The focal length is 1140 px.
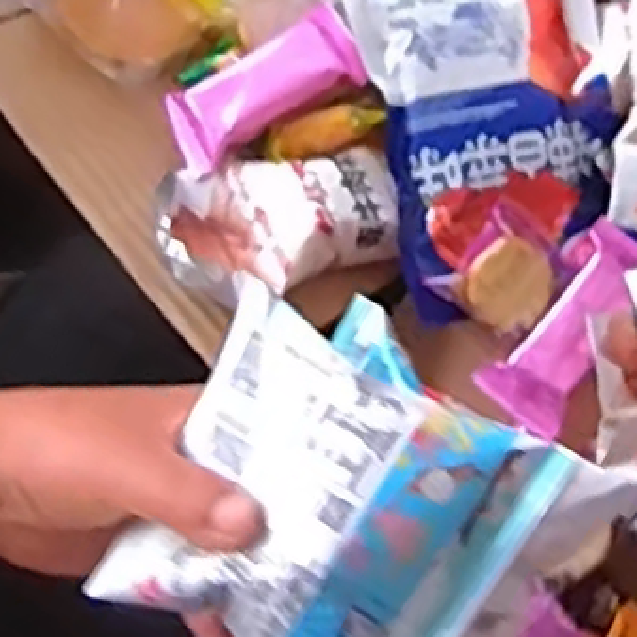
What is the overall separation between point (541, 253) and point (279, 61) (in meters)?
0.150

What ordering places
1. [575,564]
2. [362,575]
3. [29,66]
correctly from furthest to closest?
1. [29,66]
2. [575,564]
3. [362,575]

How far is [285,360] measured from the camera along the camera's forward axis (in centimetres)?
37.4

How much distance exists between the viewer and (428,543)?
1.122ft

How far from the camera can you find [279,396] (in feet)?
1.210

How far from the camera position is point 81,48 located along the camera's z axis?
1.819 ft

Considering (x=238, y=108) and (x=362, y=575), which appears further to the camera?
(x=238, y=108)

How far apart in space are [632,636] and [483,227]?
194 mm

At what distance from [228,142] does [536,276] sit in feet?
0.502

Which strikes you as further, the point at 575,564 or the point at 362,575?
the point at 575,564

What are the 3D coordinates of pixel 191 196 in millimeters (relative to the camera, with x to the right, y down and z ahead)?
(-58, -56, 525)

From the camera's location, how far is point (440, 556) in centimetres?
34.4

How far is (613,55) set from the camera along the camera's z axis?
538mm

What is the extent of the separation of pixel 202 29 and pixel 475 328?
201 millimetres

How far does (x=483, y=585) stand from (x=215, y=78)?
0.951 feet

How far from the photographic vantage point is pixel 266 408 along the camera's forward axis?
0.372 meters

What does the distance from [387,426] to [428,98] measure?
0.734ft

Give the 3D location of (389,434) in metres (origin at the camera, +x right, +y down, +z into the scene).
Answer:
(0.022, 0.035, 0.347)

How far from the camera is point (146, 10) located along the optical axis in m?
0.547

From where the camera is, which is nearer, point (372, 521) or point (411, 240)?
point (372, 521)

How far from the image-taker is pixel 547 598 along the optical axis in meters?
0.504

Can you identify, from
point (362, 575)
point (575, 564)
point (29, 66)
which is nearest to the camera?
point (362, 575)

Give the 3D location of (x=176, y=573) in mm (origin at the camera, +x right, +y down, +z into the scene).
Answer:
(-44, 79, 357)
